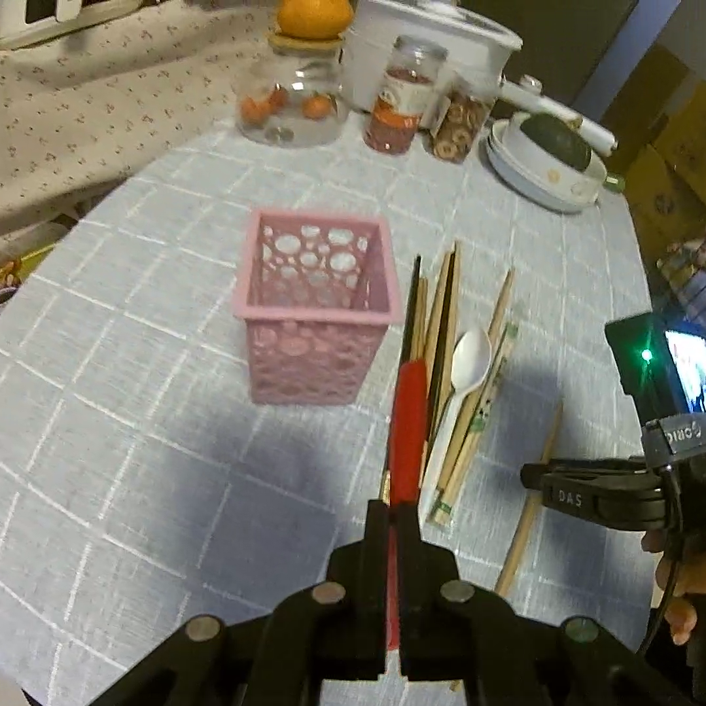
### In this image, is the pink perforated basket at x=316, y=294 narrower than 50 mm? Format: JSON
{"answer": false}

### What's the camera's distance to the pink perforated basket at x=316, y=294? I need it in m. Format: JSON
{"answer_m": 0.247}

